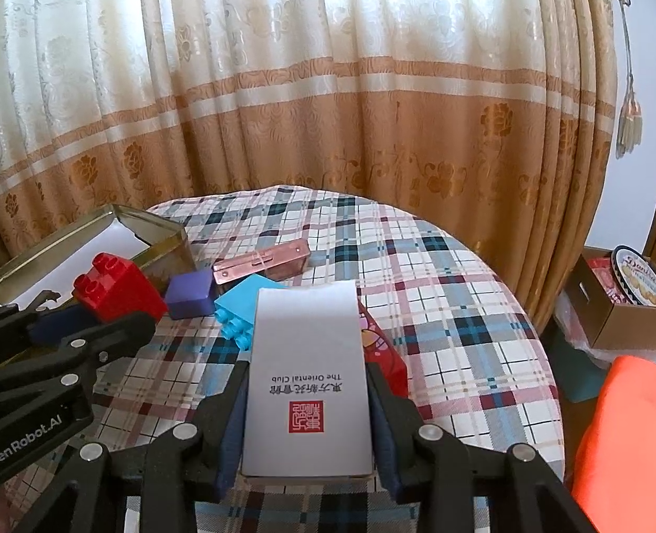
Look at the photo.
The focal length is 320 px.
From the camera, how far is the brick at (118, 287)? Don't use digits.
thirteen centimetres
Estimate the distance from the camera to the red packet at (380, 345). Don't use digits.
fifteen centimetres
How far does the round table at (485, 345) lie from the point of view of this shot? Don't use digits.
eighteen centimetres
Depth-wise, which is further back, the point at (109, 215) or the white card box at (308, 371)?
the point at (109, 215)
